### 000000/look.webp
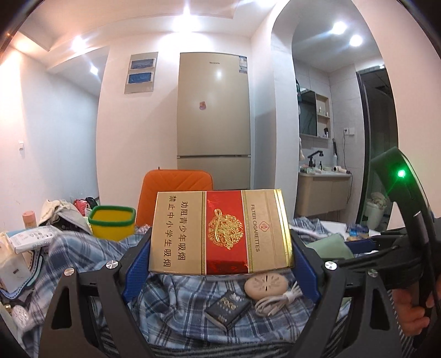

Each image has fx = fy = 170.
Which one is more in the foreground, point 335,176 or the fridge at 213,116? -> The fridge at 213,116
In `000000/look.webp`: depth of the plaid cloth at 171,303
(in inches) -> 8.5 in
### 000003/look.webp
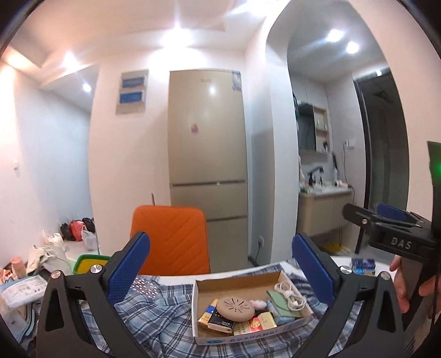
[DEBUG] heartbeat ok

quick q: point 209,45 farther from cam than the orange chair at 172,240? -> Yep
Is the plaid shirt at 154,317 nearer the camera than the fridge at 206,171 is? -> Yep
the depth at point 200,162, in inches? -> 42.5 in
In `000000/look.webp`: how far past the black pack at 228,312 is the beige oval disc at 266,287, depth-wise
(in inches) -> 2.2 in
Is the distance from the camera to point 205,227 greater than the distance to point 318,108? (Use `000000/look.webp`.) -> Nope
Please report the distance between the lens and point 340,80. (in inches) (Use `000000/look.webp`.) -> 61.4 in
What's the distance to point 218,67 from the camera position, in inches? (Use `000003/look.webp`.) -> 60.4 in
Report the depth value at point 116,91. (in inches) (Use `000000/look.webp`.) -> 53.3 in
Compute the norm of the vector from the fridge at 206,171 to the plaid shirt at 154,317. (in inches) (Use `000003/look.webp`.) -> 35.8 in
